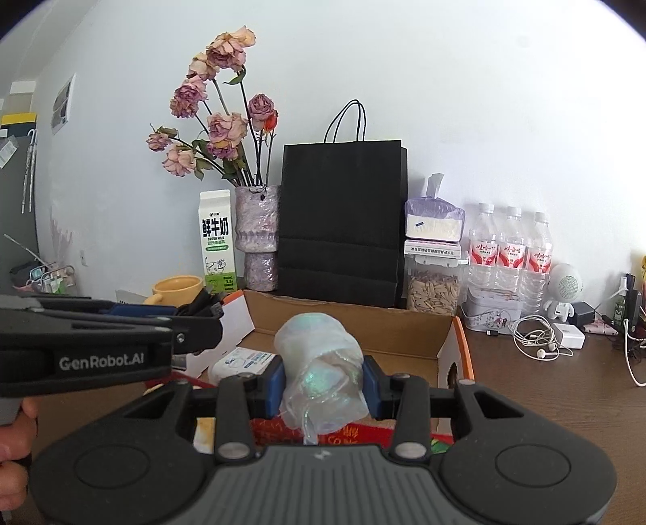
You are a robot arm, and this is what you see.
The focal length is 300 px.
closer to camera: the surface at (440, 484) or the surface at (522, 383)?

The surface at (440, 484)

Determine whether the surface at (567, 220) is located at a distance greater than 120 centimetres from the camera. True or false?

False

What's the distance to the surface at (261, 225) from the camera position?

About 63.0 centimetres

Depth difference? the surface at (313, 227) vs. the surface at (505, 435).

About 54.0 centimetres

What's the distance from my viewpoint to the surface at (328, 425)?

About 12.0 centimetres

